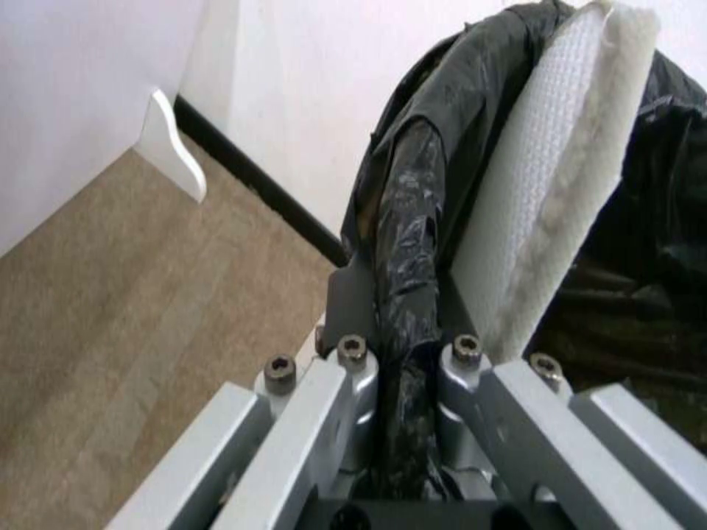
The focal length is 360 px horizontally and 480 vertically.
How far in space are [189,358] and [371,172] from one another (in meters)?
0.50

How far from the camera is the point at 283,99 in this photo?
0.70 metres

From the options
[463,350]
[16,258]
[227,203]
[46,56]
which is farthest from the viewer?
[227,203]

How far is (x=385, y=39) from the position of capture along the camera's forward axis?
1.904 feet

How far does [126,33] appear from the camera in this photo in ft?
1.55

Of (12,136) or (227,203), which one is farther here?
(227,203)

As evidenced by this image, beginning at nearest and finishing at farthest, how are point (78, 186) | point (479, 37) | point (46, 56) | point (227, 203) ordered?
point (479, 37)
point (46, 56)
point (78, 186)
point (227, 203)

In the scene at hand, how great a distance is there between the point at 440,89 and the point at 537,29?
0.05 metres

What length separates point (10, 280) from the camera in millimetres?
456

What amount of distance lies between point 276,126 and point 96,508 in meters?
0.55

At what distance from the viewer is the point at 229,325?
0.63m

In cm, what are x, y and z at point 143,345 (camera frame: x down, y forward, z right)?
(8.9, 52.3, -30.8)

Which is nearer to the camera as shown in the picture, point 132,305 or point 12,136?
point 12,136

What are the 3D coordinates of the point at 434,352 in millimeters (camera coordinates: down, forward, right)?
(19, 105, 24)

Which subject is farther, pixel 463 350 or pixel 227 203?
pixel 227 203

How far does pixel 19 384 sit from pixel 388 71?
1.981 ft

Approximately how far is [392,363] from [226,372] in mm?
535

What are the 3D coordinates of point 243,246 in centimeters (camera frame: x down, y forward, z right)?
(-2.7, 72.3, -22.2)

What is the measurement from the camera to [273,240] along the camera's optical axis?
0.79 m

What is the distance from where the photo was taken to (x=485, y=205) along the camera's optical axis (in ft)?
0.51

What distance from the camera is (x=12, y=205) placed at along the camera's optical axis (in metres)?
0.43

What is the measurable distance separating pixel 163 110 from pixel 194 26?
12.8cm

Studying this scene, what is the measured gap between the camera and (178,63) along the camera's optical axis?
648mm
